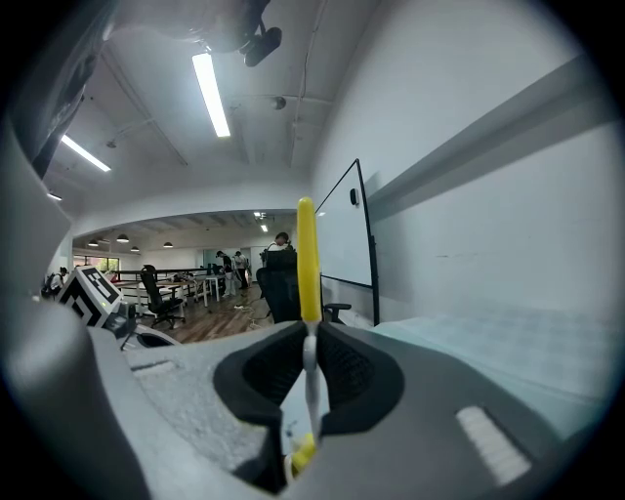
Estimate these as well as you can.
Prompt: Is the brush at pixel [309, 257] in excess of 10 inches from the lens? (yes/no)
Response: no

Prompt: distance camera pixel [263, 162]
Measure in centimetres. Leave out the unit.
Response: 309.2

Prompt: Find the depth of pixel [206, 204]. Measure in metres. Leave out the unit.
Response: 2.729

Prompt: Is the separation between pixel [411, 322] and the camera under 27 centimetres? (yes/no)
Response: no

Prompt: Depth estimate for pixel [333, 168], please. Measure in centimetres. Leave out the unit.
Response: 183.3

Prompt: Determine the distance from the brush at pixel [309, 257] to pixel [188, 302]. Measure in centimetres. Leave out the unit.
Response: 524.1

